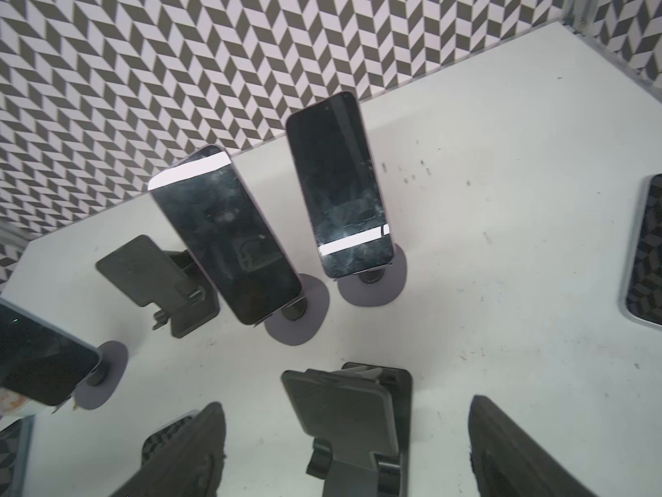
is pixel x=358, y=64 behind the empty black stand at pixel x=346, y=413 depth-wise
yes
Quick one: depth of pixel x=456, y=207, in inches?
Somewhere near 12.9 in.
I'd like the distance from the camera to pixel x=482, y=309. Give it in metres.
0.262 m, roughly.
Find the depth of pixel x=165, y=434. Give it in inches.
Approximately 11.7 in.
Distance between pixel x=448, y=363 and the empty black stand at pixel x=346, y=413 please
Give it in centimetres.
That's roughly 13.0 cm.
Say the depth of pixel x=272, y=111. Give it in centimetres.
I'd estimate 51.0 cm.
